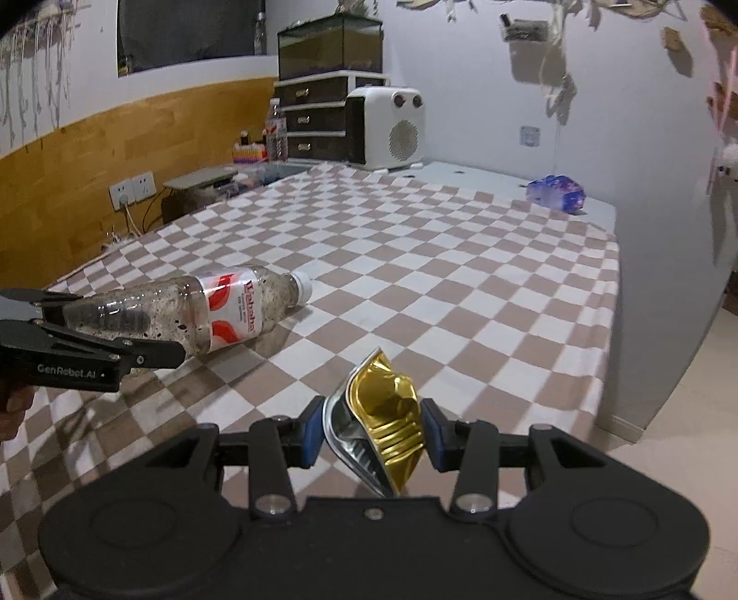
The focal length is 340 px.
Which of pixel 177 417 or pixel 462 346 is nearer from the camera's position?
pixel 177 417

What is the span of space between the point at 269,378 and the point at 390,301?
0.483 ft

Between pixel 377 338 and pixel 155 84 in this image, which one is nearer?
pixel 377 338

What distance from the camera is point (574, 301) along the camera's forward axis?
33.9cm

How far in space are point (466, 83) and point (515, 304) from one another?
2.662 feet

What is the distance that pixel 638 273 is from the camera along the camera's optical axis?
74.6cm

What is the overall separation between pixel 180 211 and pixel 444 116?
0.97 meters

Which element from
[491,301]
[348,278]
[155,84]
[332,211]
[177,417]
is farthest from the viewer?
[155,84]

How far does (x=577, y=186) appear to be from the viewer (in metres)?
0.59

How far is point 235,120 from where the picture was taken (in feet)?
3.60

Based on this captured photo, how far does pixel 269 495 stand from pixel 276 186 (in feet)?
2.52

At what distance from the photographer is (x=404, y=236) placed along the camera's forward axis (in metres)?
0.48

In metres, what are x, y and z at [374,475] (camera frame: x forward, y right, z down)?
(0.117, -0.001, 0.056)

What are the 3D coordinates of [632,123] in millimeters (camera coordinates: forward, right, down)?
(564, 634, -490)

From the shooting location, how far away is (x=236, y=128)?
111.9cm

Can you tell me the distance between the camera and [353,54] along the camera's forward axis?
0.78m

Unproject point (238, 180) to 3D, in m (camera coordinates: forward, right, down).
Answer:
(0.955, -0.436, -0.444)

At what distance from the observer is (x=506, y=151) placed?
2.746ft

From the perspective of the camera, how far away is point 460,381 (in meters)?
0.26

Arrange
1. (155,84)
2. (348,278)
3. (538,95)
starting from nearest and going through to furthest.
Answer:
1. (348,278)
2. (538,95)
3. (155,84)

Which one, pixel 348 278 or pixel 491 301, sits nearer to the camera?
pixel 491 301

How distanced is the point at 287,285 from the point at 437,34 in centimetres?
96.1

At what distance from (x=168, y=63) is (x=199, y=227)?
36.05 inches
